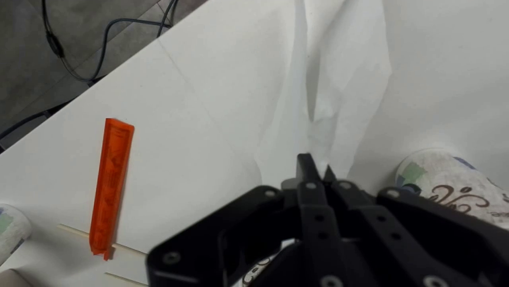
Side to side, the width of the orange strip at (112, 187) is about three centimetres.
